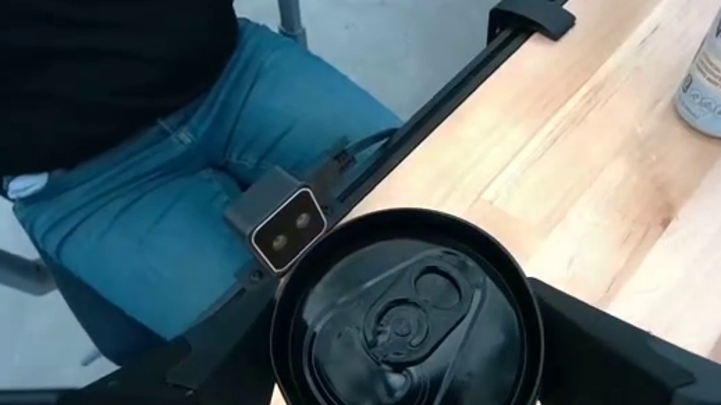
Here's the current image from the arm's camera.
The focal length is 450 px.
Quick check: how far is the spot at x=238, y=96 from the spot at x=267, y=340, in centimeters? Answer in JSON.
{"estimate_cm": 45.1}

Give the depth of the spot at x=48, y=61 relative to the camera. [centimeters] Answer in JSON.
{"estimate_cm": 38.3}

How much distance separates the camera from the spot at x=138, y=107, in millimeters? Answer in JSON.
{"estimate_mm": 444}

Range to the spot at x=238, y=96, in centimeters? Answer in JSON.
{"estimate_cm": 50.0}

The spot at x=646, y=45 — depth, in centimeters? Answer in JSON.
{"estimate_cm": 32.1}

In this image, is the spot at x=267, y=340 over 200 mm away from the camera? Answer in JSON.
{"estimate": false}

